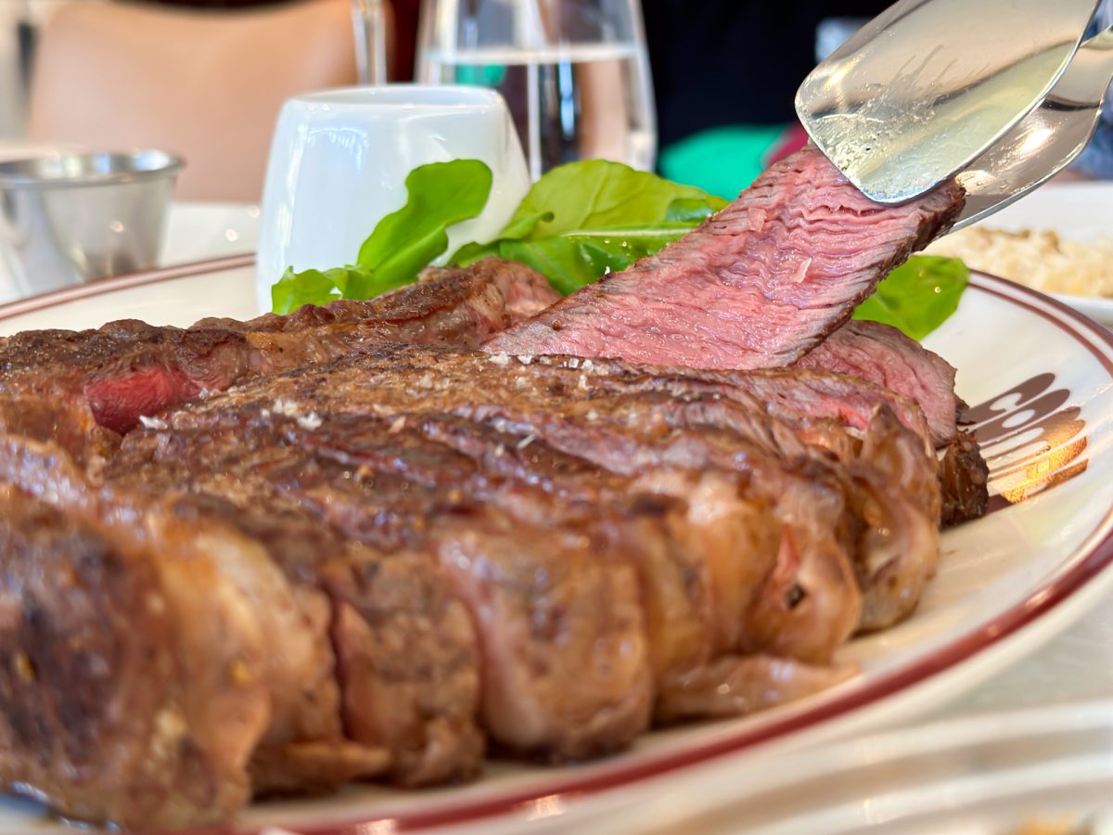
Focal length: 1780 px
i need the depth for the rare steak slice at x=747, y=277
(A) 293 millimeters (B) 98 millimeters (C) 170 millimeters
A
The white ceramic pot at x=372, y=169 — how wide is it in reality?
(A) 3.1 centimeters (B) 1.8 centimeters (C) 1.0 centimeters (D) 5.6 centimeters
D
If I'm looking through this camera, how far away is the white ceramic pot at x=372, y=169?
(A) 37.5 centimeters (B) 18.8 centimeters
A
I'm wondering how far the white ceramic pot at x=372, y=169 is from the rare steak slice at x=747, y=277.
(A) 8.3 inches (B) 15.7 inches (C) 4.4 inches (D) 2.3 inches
C
